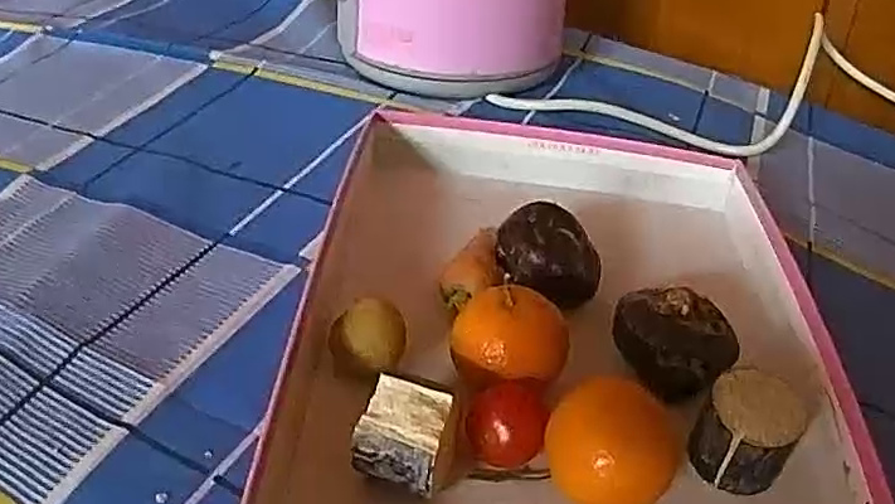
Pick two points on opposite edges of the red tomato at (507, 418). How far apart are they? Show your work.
Real size ~ 2.7 cm
Endpoints: (507, 381), (507, 471)
Apparent size = 471 - 381 = 90 px
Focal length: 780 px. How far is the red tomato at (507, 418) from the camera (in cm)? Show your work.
Depth = focal length * real size / apparent size = 780 * 2.7 / 90 = 23.4 cm
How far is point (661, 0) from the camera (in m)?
0.52
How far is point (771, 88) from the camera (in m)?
0.52
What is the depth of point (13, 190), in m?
0.35
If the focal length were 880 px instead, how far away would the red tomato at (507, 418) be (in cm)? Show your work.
Depth = focal length * real size / apparent size = 880 * 2.7 / 90 = 26.4 cm
